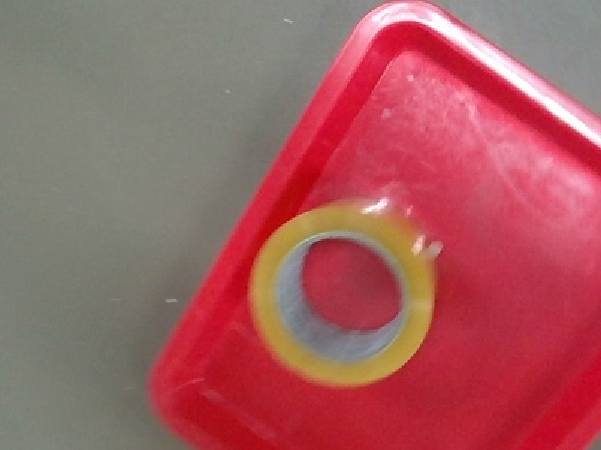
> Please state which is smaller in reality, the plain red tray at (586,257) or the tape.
tape
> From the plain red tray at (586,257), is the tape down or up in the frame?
down
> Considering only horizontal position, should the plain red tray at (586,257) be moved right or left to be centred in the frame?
left
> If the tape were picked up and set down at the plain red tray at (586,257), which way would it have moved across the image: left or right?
right
